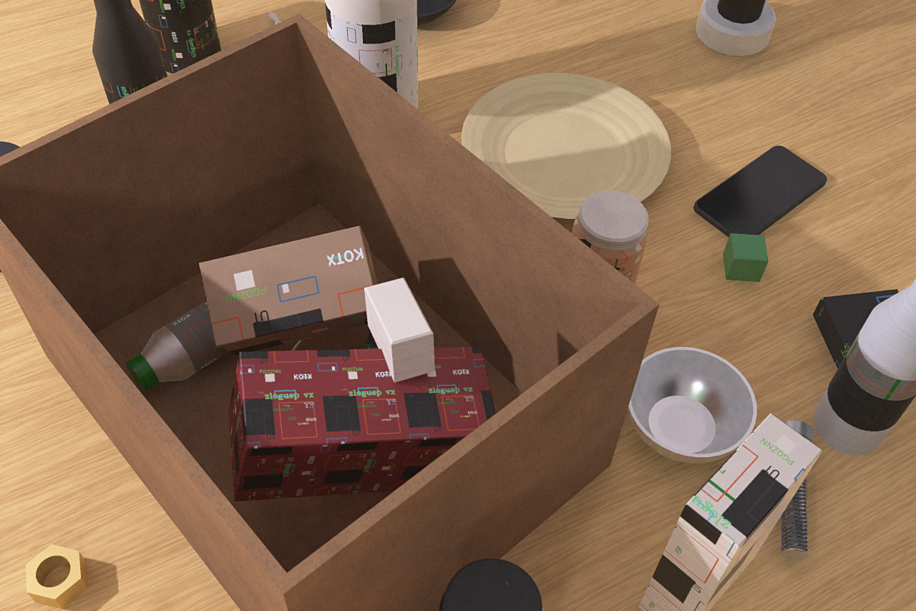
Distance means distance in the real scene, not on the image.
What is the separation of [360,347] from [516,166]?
0.897ft

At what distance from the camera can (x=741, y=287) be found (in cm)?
95.1

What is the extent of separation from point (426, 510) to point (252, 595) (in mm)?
134

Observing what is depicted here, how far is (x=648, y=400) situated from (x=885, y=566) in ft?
0.735

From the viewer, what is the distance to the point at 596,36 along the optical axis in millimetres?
1175

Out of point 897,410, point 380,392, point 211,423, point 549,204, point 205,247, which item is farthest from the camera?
point 549,204

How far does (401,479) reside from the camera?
723mm

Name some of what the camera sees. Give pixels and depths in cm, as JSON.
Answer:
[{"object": "block", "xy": [400, 329], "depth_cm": 66.7}, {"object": "phone", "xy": [760, 193], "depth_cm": 101.5}]

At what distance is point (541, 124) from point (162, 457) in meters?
0.602

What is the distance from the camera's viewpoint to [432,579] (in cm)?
69.4

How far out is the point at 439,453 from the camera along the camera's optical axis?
2.277 ft

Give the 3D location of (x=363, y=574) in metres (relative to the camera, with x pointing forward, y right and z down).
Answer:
(0.595, -0.056, 0.160)

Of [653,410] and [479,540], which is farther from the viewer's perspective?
[653,410]

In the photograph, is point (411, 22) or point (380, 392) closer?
point (380, 392)

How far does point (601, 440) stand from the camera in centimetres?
76.5

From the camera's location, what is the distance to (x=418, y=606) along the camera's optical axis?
2.334 ft

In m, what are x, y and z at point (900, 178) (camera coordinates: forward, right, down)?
(1.045, 0.462, -0.133)

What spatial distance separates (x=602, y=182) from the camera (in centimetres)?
102.4
